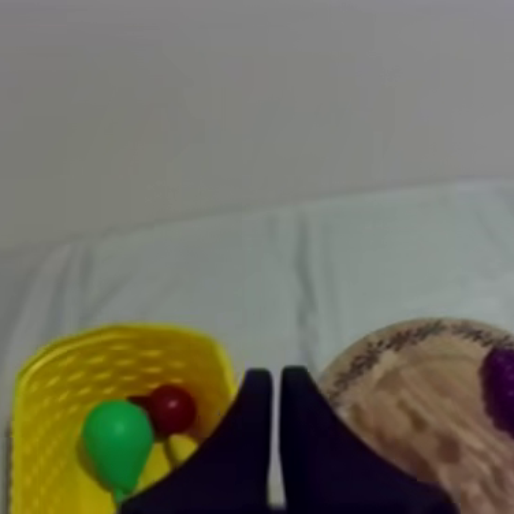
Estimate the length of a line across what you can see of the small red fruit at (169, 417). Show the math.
Physical span ≈ 4.8 cm
Opposite edges: (158, 388), (176, 434)
Apparent span = sqrt((176 - 158)^2 + (434 - 388)^2) = 49 px
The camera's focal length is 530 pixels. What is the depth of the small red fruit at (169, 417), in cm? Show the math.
Depth = focal length * physical span / apparent span = 530 * 4.8 / 49 = 51.9 cm
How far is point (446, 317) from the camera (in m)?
0.61
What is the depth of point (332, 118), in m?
0.69
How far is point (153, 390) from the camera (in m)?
0.50
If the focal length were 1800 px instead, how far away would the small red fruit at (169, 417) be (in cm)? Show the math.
Depth = focal length * physical span / apparent span = 1800 * 4.8 / 49 = 176.3 cm
